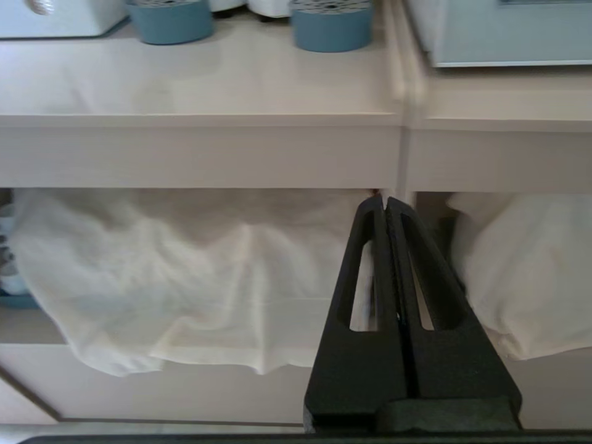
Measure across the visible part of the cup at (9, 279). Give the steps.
Physical size ~ 6.8 cm
Edge pixels: (2, 265), (18, 295)
Size in the image = sqrt((18 - 2)**2 + (295 - 265)**2) = 34 px
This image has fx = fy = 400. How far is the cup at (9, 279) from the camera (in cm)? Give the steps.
Depth = focal length * physical size / size in the image = 400 * 6.8 / 34 = 80.0 cm
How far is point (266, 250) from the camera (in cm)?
70.9
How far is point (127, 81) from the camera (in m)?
0.504
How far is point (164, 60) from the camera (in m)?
0.555
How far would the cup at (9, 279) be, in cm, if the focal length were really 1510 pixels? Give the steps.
Depth = focal length * physical size / size in the image = 1510 * 6.8 / 34 = 302.0 cm
